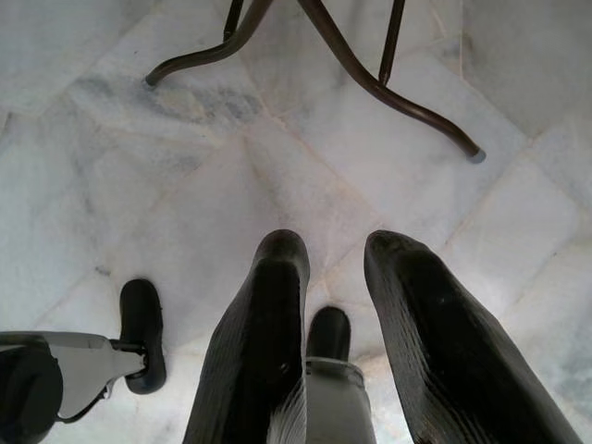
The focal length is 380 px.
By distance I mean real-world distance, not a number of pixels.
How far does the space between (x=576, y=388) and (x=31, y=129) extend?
43.58 inches

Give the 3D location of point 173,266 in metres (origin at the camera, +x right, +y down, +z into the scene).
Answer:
(-0.223, 0.089, 0.683)

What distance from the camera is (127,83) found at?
75.0cm

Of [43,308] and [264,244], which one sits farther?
[43,308]

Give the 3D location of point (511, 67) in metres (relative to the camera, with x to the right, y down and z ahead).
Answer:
(0.406, -0.281, 0.697)

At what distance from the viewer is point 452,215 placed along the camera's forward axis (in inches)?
26.10

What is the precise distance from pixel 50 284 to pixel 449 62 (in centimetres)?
86.1

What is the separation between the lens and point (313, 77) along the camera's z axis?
28.16 inches

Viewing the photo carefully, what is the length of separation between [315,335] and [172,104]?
0.51 meters

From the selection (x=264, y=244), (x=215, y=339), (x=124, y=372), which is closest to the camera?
(x=215, y=339)

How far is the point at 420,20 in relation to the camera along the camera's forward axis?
722mm

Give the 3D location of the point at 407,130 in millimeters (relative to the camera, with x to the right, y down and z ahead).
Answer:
(206, -161, 688)

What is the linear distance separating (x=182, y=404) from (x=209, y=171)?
1.370ft

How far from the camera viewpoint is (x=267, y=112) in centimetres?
71.3

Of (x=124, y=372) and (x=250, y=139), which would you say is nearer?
(x=124, y=372)

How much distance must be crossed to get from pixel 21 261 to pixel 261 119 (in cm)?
53.2

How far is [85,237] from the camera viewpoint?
0.71m

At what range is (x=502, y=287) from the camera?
643mm

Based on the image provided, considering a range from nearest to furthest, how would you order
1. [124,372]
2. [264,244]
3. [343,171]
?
[264,244] < [124,372] < [343,171]

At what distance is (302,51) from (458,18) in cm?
30.8

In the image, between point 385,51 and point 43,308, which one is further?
point 43,308

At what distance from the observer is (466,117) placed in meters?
0.69

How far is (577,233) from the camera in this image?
0.65 meters
